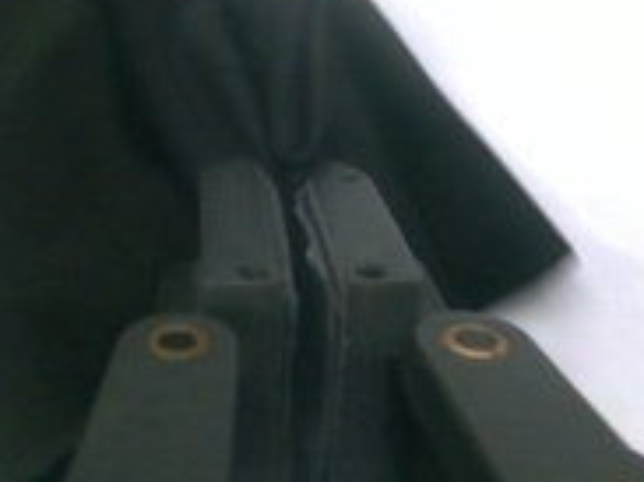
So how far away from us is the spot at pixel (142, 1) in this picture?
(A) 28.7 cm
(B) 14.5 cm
(B)
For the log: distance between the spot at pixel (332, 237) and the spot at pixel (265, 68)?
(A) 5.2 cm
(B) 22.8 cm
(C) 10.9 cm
(A)
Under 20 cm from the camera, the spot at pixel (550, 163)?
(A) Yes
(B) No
(A)
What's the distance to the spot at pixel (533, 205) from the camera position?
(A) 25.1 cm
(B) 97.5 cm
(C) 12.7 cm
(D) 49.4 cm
(C)
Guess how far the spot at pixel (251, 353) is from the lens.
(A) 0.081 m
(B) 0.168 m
(A)
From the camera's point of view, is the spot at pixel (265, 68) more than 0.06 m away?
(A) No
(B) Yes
(B)
